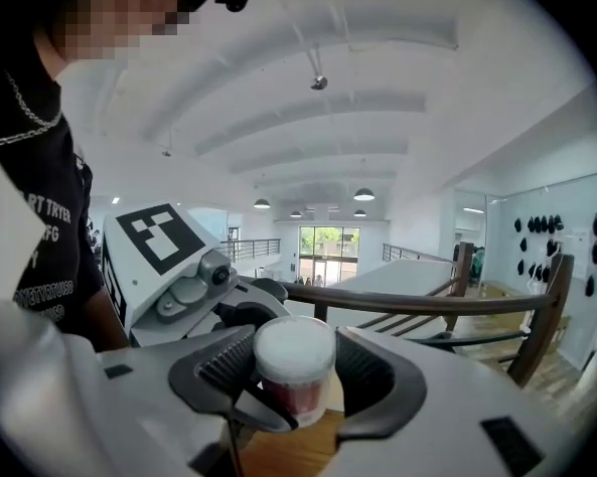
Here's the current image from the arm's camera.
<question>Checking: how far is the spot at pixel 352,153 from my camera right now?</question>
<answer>11.7 ft.</answer>
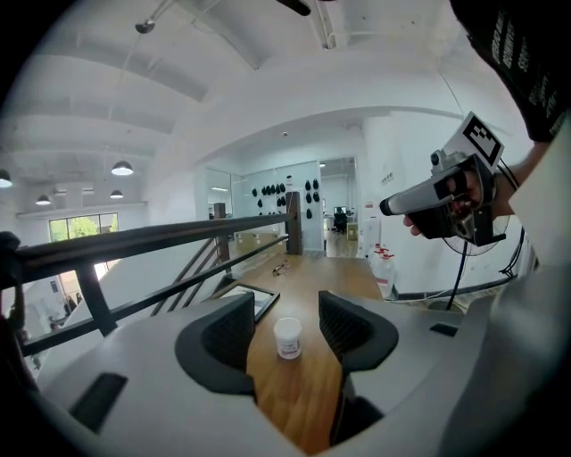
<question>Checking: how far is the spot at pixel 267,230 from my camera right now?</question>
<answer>12.5 ft.</answer>
